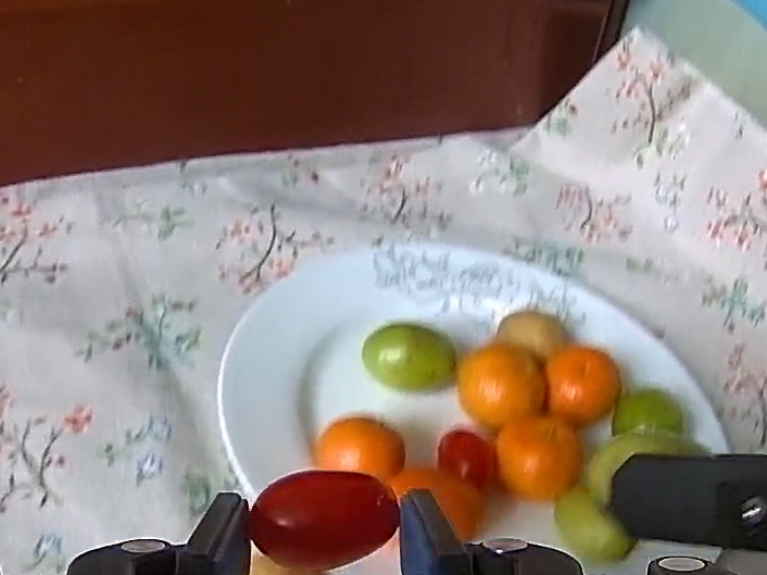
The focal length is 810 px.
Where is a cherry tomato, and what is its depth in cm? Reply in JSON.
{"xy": [314, 519], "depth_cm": 14.2}
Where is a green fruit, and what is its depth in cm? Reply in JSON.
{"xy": [404, 357], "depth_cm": 30.0}
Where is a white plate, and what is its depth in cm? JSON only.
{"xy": [289, 367], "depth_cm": 30.7}
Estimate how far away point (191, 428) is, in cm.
28.6
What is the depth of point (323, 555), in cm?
14.3
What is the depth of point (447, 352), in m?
0.305
